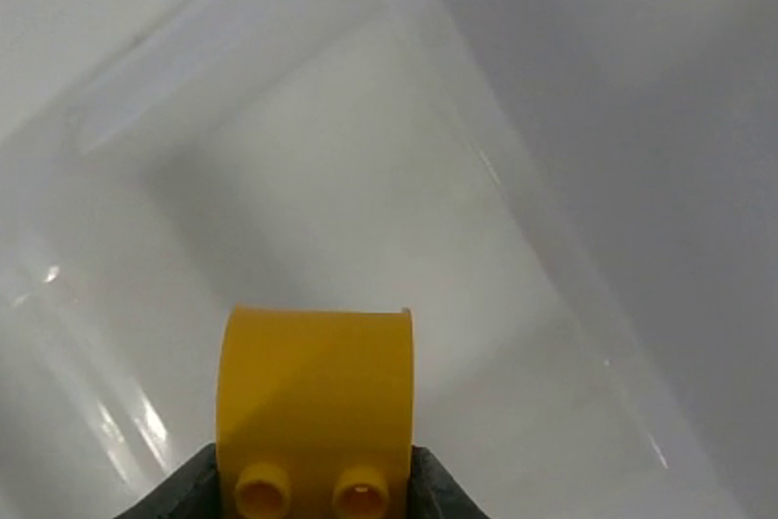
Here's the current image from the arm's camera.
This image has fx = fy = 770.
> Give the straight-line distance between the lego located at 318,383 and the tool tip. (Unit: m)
Roughly 0.026 meters.
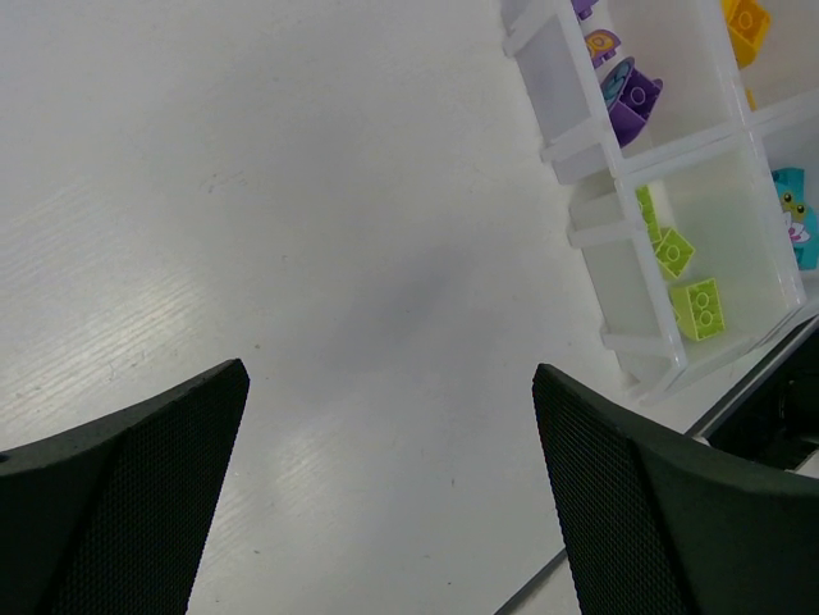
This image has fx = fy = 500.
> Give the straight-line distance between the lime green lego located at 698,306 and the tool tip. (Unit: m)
Roughly 0.367 meters.
